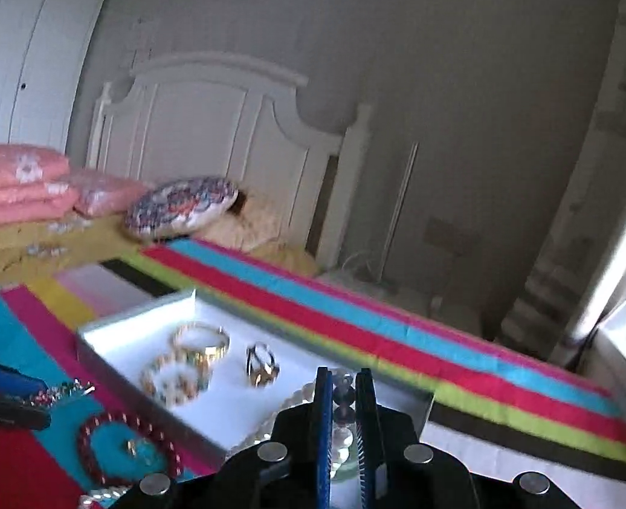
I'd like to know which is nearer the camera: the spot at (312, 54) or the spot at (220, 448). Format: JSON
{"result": "spot at (220, 448)"}
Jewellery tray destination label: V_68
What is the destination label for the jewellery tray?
V_68
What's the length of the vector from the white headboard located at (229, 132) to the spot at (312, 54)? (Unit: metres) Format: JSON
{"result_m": 0.443}
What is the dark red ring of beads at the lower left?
A beaded bracelet
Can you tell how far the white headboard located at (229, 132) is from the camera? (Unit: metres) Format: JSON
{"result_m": 1.419}
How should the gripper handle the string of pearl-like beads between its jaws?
Grip it gently and lift it slowly so the string doesn't snag or break.
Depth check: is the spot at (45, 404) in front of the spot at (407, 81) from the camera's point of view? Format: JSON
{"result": true}
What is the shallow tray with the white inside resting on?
A colourful striped cloth
